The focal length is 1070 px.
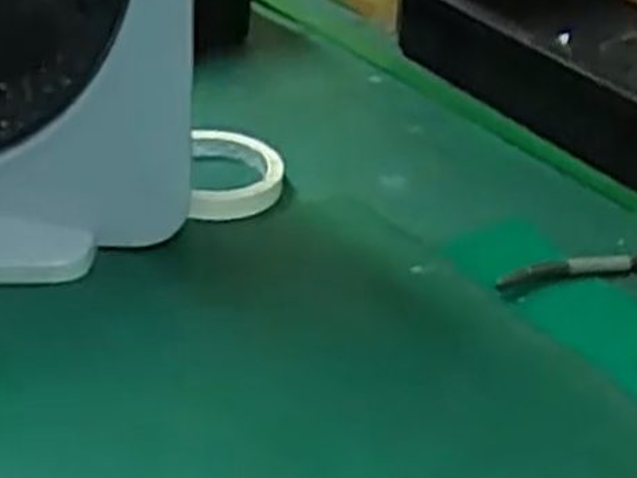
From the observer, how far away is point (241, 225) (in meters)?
0.696

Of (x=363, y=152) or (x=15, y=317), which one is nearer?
(x=15, y=317)

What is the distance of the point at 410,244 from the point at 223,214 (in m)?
0.126

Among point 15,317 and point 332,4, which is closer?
point 15,317

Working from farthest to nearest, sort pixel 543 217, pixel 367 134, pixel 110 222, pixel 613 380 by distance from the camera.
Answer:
pixel 367 134 → pixel 543 217 → pixel 110 222 → pixel 613 380

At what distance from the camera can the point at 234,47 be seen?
99.3 centimetres

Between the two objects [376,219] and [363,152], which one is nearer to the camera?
[376,219]

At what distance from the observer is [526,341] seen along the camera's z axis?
59.8 cm

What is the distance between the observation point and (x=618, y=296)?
0.657 m

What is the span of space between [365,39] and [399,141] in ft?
0.974

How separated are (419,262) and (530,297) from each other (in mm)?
71

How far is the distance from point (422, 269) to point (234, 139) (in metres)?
0.185

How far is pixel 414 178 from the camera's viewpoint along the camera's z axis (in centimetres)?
76.9

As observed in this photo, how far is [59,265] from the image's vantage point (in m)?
0.614

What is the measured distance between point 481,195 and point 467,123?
0.132 metres

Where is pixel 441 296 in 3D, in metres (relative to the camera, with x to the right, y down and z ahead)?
(0.073, 0.034, 0.625)

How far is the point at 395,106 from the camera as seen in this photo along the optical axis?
2.814ft

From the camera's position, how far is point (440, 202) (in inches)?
27.95

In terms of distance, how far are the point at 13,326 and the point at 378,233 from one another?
0.224m

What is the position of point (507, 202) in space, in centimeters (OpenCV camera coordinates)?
(13.1, -2.6, 73.6)

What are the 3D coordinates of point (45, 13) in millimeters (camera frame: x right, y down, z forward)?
(-144, -120, 574)

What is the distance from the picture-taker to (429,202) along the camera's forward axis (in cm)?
71.0

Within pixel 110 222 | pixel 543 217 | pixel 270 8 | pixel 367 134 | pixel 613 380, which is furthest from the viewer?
pixel 270 8
